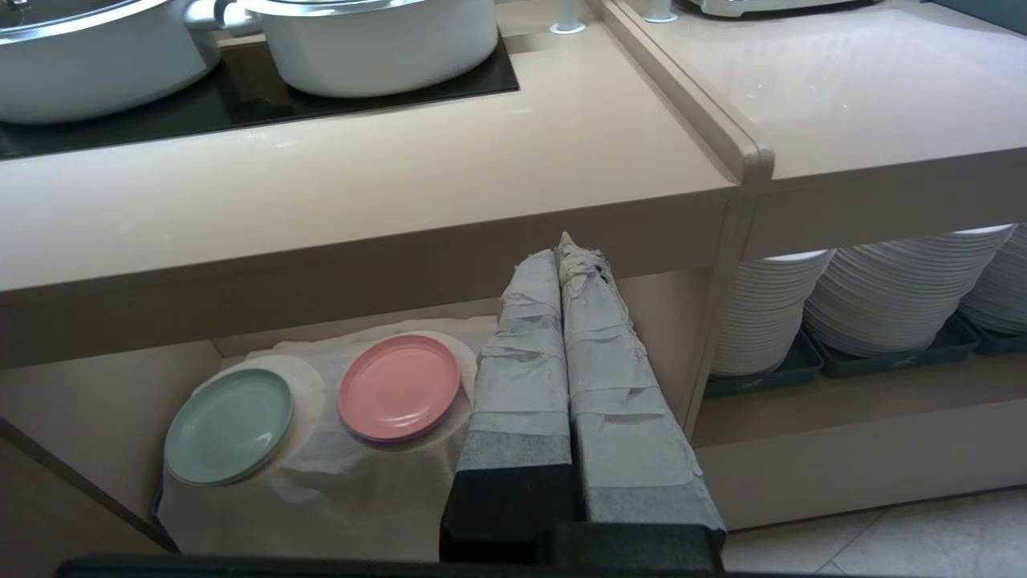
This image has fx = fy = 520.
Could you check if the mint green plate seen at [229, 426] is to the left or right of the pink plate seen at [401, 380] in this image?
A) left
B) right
A
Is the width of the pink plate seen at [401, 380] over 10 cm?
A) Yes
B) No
A
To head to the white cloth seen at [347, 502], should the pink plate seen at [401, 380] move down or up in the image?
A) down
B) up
A
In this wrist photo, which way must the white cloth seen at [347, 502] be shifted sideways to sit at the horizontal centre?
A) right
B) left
A
